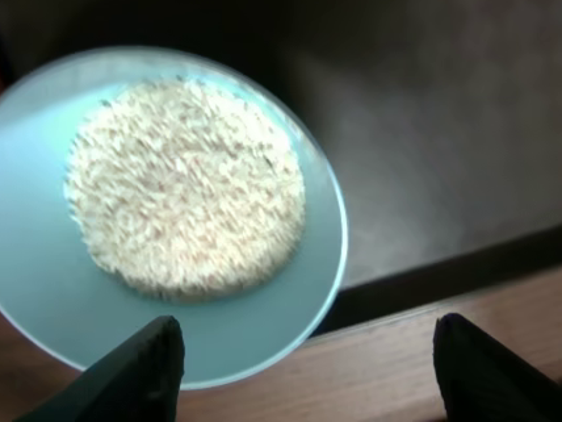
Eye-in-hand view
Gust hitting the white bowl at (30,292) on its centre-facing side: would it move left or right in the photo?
left
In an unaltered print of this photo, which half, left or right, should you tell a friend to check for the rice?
left
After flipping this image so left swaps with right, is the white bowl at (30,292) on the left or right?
right
